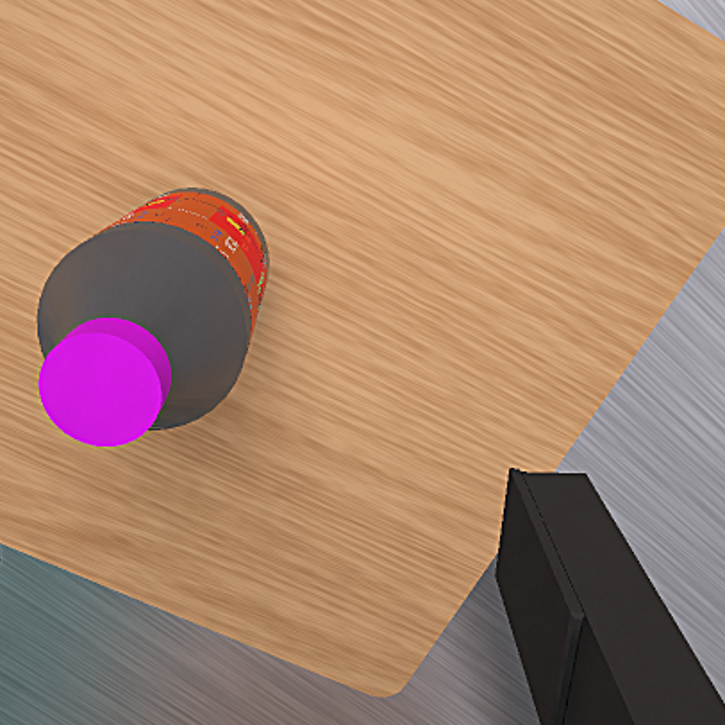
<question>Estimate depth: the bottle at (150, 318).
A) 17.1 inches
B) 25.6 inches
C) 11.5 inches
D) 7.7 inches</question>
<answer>D</answer>
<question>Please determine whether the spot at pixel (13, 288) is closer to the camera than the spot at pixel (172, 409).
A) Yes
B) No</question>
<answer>B</answer>
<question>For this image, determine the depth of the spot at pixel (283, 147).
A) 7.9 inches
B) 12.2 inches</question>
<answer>B</answer>
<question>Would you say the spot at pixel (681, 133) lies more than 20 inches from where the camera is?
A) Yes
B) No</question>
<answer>B</answer>
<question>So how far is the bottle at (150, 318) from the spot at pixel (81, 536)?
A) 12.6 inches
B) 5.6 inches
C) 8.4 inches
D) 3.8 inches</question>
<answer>C</answer>
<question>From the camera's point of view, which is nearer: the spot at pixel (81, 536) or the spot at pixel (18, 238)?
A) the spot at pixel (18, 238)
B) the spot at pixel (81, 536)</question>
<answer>A</answer>
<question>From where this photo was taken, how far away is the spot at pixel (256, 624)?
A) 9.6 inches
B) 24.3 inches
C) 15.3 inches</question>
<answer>C</answer>
